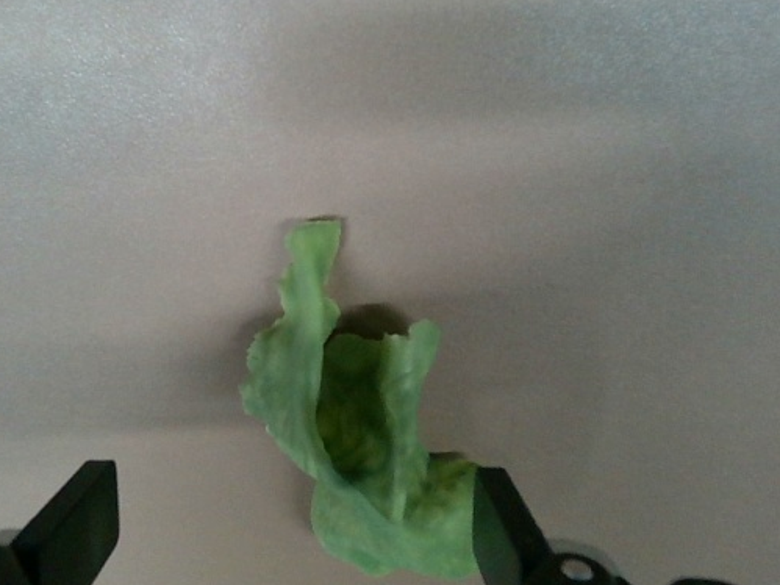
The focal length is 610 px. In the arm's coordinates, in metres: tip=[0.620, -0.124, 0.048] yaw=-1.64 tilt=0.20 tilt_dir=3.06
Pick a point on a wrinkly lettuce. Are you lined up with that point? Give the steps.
Wrinkly lettuce: at (335, 396)
Spot straight below the gripper: (300, 456)
Error right in the picture ≈ 0.010 m
Error up in the picture ≈ 0.010 m
Picture right, in the arm's axes = (cos(yaw), sin(yaw)) = (cos(-1.64), sin(-1.64)) = (-0.069, -0.998)
Picture up, in the arm's axes = (-sin(yaw), cos(yaw)) = (0.998, -0.069)
Move = error right × picture right + error up × picture up = 0.010 × (-0.069, -0.998) + 0.010 × (0.998, -0.069) = (0.009, -0.011) m
Target = tip + move = (0.620, -0.124) + (0.009, -0.011) = (0.629, -0.135) m
Length of the move = √(0.009² + (-0.011)²) = 0.014 m
Lined up (within 0.02 m)? 0.014 < 0.02, so yes
